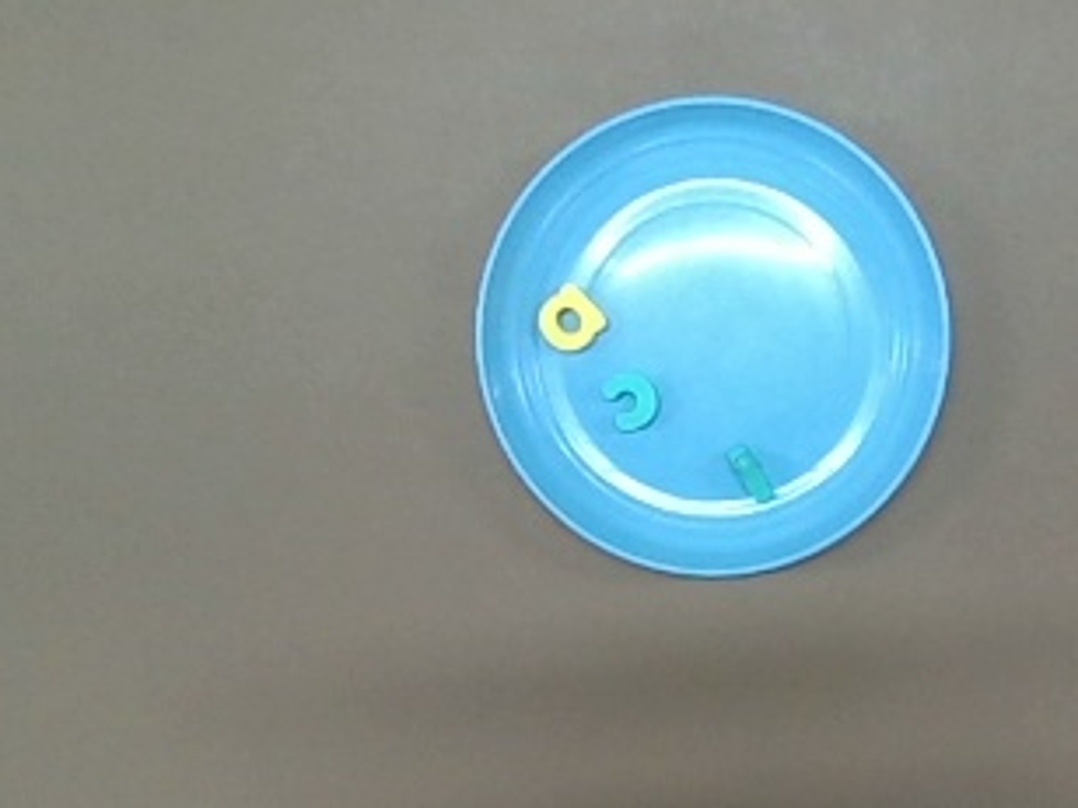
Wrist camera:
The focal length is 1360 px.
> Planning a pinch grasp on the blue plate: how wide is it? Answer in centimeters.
19.8
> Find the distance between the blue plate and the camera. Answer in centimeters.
58.3
